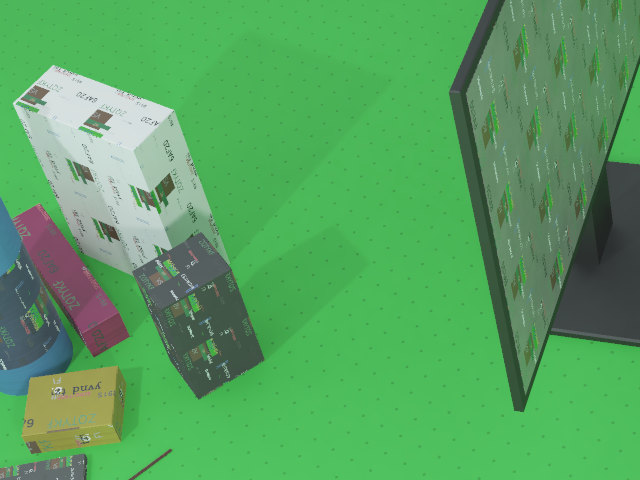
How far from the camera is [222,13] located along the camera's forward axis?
78.01 inches

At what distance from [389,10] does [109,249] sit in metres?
0.45

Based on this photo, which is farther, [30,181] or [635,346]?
[30,181]

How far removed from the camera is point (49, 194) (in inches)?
71.97

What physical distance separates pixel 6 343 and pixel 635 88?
68.8cm

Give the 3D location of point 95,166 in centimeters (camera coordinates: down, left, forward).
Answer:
(-6.9, 21.0, 159.3)

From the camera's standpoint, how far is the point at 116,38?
6.531 ft

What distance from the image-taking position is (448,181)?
1.72 meters

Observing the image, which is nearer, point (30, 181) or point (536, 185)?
point (536, 185)

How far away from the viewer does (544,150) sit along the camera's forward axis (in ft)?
4.33

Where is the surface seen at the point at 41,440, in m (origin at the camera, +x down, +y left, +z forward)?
(0.185, 0.257, 1.569)

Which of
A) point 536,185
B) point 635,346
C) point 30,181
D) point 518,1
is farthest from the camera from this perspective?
point 30,181

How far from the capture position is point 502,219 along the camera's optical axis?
1234mm

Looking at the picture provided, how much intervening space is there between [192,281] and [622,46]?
0.44 metres

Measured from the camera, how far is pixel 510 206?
124.9 cm

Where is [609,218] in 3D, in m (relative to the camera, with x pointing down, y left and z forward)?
(-0.020, -0.273, 1.603)

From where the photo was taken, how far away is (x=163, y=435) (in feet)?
5.14

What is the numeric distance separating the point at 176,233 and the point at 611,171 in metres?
0.43

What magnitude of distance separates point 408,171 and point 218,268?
30.4cm

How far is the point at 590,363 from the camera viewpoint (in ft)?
4.99

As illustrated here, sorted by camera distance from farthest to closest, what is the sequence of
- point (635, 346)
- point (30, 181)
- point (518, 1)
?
point (30, 181), point (635, 346), point (518, 1)

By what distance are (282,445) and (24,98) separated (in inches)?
16.12

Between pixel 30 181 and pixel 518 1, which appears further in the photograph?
pixel 30 181
